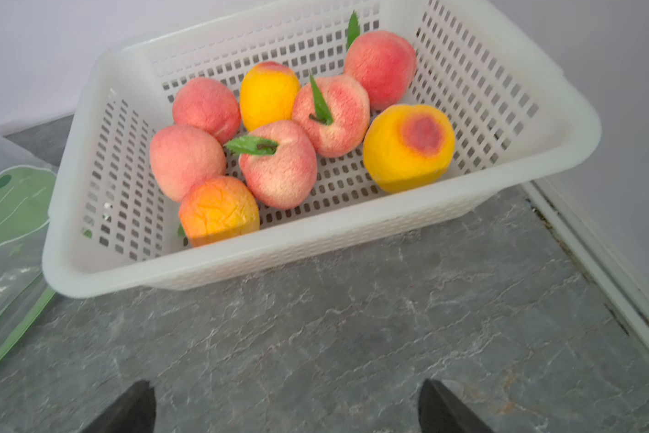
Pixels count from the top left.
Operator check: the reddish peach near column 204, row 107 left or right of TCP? left
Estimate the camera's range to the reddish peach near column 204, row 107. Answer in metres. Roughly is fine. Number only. 0.30
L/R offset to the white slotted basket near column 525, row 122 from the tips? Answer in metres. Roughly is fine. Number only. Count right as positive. 0.17
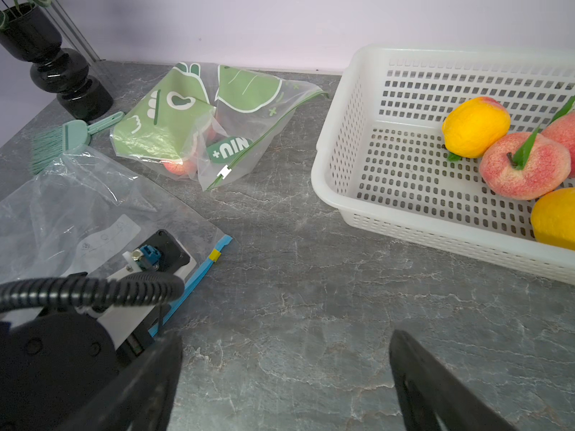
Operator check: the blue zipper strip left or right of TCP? left
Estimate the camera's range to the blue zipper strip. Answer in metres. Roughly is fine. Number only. 0.32
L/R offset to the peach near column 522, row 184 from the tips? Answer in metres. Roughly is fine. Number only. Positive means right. 0.26
